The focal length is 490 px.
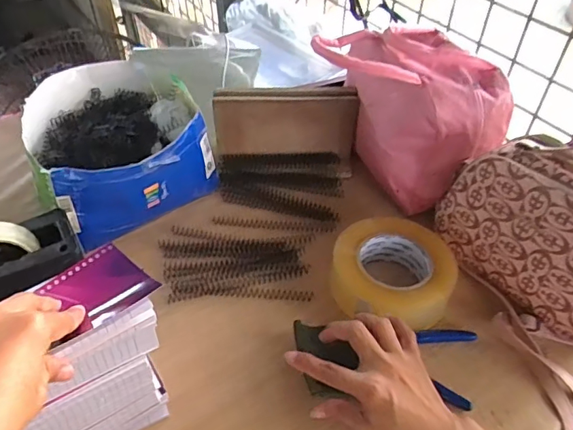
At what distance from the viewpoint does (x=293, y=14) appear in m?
0.940

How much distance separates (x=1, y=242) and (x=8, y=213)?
0.714 ft

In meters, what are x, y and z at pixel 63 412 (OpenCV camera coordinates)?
(-0.176, 0.156, 0.379)

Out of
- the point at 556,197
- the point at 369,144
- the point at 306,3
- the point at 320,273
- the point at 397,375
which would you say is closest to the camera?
the point at 397,375

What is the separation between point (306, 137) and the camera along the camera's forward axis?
702 millimetres

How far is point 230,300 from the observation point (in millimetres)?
567

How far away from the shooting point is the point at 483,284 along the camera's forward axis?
578mm

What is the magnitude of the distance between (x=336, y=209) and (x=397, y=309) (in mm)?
184

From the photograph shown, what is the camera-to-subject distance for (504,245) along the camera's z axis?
542 mm

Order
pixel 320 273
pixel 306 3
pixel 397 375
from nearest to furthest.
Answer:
pixel 397 375
pixel 320 273
pixel 306 3

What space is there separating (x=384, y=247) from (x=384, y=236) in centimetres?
2.6

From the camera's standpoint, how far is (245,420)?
0.470 m

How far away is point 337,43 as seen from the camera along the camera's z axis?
0.624 m

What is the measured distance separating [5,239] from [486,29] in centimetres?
64.5

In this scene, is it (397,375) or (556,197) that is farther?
(556,197)

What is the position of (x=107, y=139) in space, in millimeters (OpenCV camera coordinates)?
(-226, -95, 606)

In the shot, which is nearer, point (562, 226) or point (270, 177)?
point (562, 226)

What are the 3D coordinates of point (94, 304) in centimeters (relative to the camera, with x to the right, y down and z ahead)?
(-15.0, 7.0, 37.6)

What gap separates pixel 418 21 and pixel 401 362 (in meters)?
0.544

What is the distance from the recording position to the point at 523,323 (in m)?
0.542

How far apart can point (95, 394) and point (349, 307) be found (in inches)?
10.97

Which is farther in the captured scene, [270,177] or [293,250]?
[270,177]

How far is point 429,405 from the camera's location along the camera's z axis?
421mm
